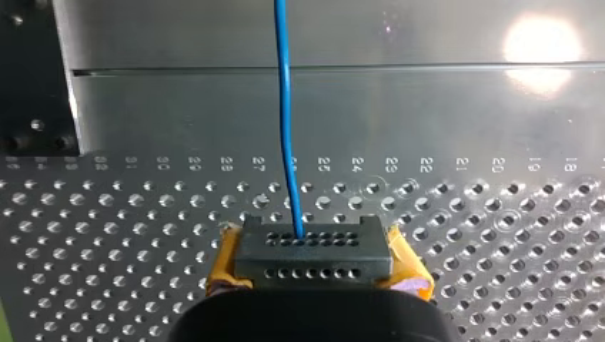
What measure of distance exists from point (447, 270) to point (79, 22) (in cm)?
26.4

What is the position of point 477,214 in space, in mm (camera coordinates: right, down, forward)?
(104, 19, 259)

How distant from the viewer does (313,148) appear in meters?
0.255

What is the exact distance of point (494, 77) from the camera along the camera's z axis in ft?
0.764

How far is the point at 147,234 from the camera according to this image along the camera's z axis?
0.932ft

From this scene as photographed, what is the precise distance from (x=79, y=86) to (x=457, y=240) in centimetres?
24.6

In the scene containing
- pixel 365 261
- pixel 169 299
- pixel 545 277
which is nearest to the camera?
pixel 365 261

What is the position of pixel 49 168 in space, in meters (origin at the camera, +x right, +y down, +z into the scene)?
(-0.163, -0.009, 0.275)

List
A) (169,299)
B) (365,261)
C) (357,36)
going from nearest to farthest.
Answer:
(365,261)
(357,36)
(169,299)

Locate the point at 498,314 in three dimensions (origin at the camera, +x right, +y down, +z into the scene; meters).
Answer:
(0.126, 0.085, 0.280)

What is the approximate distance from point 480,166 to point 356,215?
0.078 m

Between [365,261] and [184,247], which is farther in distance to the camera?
[184,247]

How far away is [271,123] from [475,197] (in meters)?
0.129

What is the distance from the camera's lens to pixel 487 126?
0.793 ft

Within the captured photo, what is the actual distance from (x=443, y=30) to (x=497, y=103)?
0.050 metres

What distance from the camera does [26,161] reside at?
0.903 feet

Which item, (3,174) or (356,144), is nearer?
(356,144)

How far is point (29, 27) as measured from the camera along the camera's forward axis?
0.243 meters

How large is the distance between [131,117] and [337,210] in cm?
13.7

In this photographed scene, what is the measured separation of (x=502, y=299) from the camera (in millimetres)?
276

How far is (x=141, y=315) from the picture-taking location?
309 mm

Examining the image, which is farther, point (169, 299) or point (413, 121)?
point (169, 299)

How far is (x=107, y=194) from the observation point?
10.94 inches
